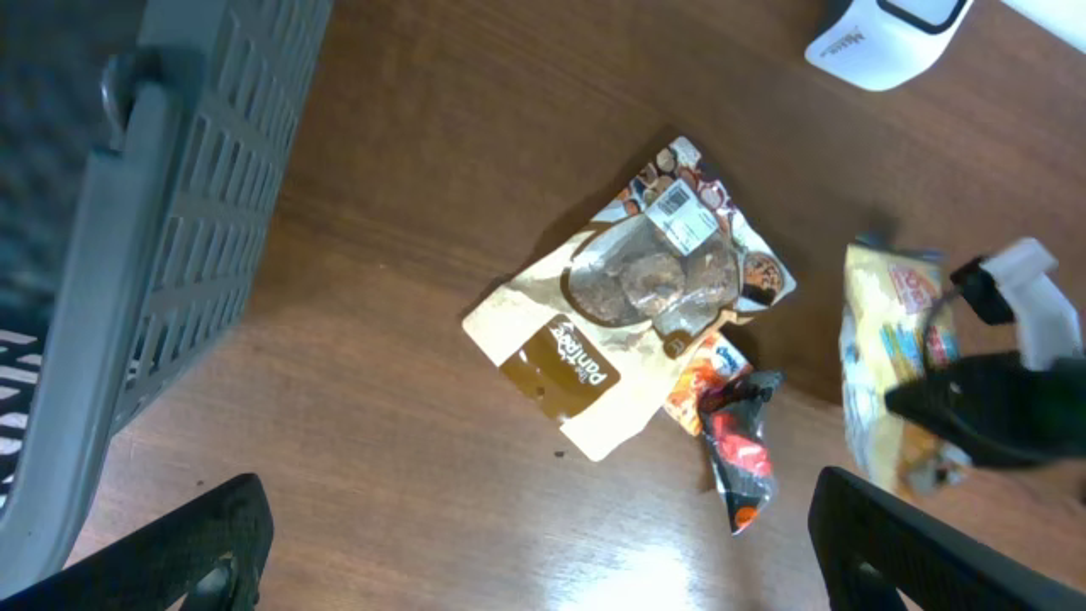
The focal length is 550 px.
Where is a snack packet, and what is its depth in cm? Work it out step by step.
Pixel: (586, 330)
Opposite edges: (527, 394), (740, 215)
Span in the image = √((740 − 527)² + (394 − 215)²) = 278 px
Physical span ≈ 22.0 cm
Depth = focal length × physical span ÷ span in the image = 550 × 22.0 ÷ 278 = 43.5 cm
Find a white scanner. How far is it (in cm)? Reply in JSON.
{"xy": [879, 43], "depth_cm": 42.3}
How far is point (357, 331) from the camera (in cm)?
41.2
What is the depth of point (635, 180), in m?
0.434
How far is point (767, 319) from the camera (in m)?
0.483
